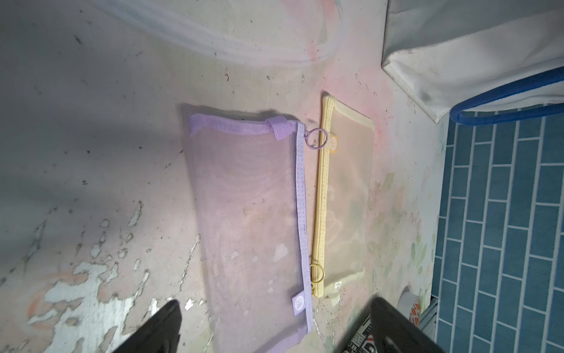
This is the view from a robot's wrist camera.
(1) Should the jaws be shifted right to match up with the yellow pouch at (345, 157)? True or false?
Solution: True.
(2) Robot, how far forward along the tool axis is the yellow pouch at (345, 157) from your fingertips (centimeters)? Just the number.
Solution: 19.6
